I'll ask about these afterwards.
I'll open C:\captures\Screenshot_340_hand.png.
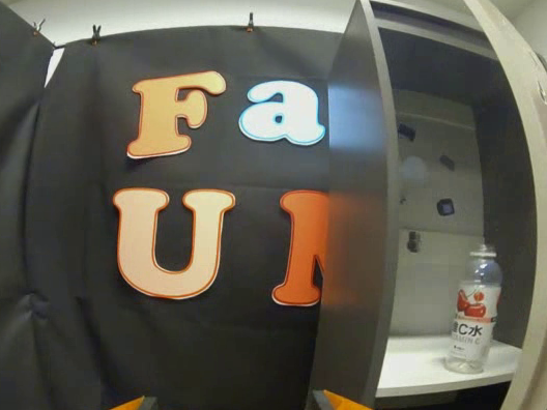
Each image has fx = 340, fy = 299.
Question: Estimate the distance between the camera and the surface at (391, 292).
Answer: About 0.329 meters.

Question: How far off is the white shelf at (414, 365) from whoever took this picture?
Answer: About 0.394 meters.

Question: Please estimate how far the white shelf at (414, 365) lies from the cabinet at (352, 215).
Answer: About 0.276 meters.

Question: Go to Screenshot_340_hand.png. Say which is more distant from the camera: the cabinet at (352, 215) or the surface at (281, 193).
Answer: The surface at (281, 193).

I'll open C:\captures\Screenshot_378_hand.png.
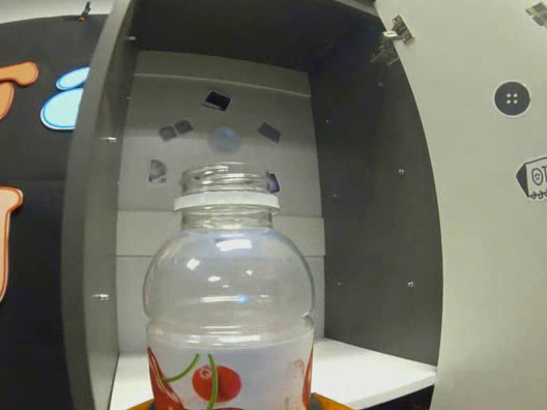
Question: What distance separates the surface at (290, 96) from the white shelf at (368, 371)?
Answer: About 0.588 meters.

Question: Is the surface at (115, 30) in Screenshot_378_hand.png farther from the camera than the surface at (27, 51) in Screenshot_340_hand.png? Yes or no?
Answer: No.

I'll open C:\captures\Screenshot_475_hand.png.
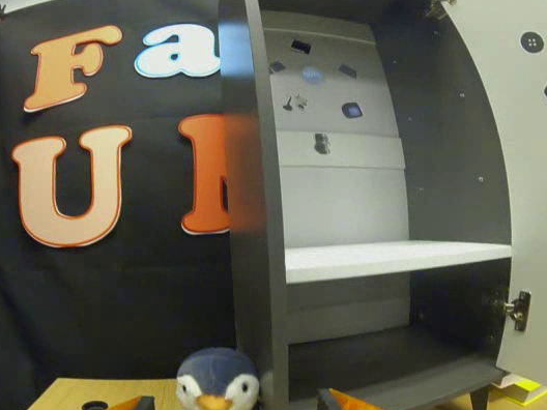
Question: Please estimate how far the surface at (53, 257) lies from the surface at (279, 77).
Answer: About 0.668 meters.

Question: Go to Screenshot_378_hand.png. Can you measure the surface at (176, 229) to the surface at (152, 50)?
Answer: About 0.424 meters.

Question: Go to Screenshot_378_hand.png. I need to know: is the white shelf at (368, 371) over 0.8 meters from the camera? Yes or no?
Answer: No.

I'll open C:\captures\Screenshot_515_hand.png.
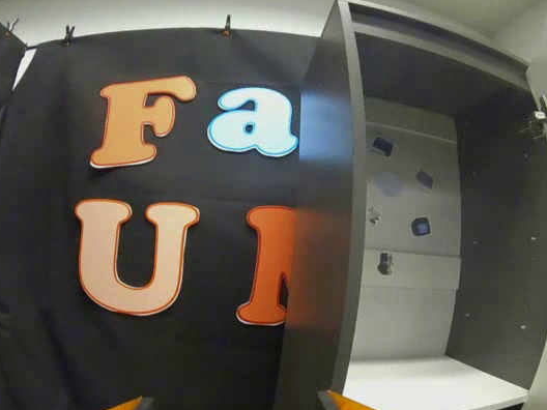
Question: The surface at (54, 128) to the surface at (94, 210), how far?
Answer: About 0.331 meters.

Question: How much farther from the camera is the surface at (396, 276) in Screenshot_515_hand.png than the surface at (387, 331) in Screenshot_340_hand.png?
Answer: 0.284 meters.

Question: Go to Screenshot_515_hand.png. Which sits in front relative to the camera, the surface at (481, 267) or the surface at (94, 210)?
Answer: The surface at (481, 267).

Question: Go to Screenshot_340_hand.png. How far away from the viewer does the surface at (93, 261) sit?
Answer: About 0.761 meters.

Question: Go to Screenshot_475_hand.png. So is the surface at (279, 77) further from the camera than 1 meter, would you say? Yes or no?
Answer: No.

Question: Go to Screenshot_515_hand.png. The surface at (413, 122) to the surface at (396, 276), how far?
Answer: About 0.402 meters.

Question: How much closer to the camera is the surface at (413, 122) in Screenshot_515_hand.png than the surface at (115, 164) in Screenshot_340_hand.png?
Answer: 0.117 meters.

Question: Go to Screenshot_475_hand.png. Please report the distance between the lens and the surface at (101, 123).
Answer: About 0.689 meters.

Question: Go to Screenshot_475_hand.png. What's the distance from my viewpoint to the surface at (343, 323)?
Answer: About 0.554 meters.

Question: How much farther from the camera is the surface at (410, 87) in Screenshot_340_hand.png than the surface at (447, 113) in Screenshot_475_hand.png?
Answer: 0.169 meters.

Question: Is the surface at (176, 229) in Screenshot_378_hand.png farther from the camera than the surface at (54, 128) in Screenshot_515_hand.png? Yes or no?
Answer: No.

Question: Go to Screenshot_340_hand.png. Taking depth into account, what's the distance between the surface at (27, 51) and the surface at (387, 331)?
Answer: About 1.258 meters.

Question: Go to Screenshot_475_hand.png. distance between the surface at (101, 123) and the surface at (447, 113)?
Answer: About 0.741 meters.

